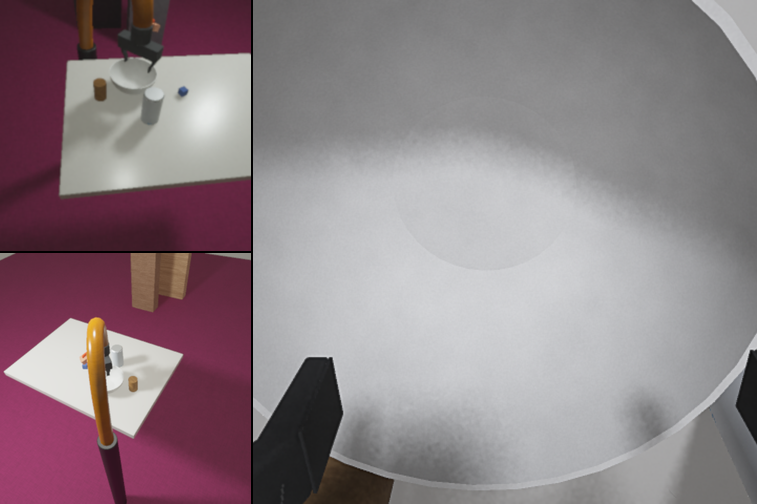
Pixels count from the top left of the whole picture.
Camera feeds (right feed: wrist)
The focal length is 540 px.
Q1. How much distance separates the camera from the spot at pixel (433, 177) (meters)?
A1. 0.212 meters

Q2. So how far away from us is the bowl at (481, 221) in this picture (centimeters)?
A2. 22.1 centimeters

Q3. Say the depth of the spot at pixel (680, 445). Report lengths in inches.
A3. 11.1 inches

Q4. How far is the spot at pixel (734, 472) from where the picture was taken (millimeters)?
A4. 291 millimeters

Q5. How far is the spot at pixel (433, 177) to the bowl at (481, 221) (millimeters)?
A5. 27 millimeters

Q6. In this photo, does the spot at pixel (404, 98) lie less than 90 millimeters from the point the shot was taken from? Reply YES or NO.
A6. NO

